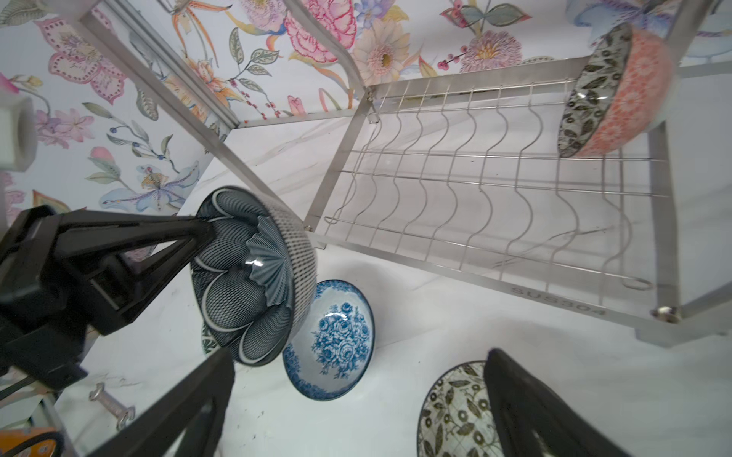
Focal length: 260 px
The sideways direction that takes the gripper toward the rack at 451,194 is right.
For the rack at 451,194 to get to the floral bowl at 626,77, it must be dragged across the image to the right.
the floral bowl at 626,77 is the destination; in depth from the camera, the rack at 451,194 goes closer
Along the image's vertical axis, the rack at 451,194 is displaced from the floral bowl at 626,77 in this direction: down.
